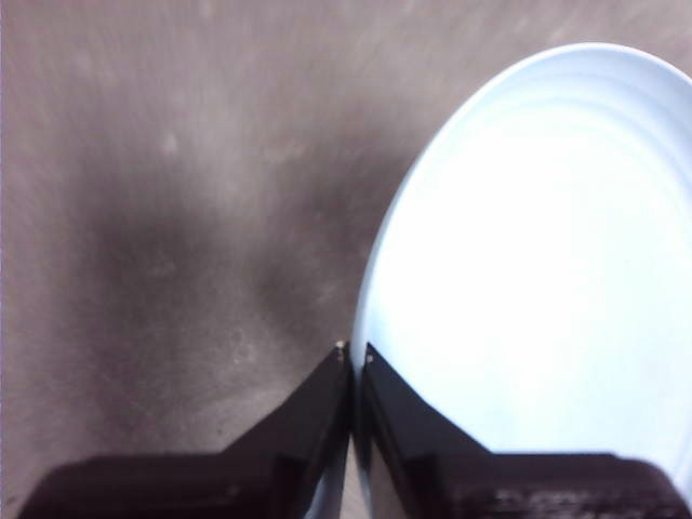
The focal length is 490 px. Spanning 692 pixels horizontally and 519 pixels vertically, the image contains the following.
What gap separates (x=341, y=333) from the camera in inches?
12.20

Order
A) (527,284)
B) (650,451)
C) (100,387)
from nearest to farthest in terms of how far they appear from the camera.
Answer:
1. (527,284)
2. (650,451)
3. (100,387)

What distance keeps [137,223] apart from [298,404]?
0.25m

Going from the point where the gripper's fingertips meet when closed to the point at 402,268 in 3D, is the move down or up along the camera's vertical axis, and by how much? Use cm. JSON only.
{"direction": "up", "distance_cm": 2.4}

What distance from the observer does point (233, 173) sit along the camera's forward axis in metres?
0.33

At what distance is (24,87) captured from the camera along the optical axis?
0.32 metres

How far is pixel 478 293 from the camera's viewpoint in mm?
168

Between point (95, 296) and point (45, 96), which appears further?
point (45, 96)

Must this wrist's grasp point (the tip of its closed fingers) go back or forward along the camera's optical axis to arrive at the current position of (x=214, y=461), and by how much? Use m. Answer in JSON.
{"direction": "back", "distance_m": 0.076}

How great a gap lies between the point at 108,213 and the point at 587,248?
26.6cm

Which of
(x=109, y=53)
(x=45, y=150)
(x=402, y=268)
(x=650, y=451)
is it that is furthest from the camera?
(x=109, y=53)

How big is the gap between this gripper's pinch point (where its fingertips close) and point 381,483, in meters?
0.04

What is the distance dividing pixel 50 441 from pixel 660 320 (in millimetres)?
293

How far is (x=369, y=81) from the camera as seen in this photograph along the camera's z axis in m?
0.40

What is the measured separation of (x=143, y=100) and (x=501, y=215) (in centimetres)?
27.2

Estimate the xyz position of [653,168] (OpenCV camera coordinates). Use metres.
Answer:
(0.121, -0.038, 0.200)

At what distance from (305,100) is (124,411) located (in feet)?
0.81

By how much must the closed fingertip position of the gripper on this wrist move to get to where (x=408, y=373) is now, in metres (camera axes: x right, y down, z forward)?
(0.017, 0.008, 0.020)

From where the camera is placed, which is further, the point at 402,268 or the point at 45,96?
the point at 45,96

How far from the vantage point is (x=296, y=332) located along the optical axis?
0.30 metres

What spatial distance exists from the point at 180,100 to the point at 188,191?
0.07 meters

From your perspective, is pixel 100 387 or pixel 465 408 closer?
pixel 465 408

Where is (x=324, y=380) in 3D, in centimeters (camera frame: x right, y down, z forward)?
(-0.6, 2.6, 10.6)

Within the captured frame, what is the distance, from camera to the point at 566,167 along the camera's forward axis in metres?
0.18

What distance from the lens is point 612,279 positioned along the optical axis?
0.642 feet

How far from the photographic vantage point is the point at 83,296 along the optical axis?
0.918ft

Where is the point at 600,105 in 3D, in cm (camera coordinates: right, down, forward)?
(9.0, -5.7, 18.1)
